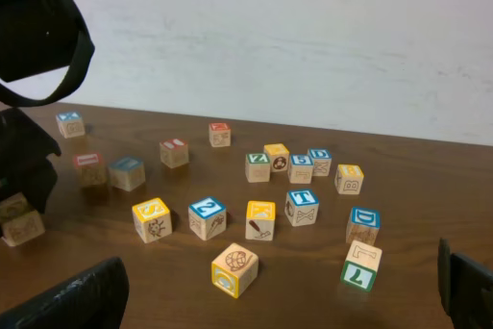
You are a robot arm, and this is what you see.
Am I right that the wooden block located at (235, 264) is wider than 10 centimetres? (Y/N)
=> N
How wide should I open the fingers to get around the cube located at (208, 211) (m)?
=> 0.042 metres
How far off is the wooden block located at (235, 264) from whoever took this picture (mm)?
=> 271 millimetres
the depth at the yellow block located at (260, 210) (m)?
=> 0.336 metres
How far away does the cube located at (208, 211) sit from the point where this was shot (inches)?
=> 12.8 inches
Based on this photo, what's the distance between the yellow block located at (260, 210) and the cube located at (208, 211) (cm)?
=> 5.5 centimetres
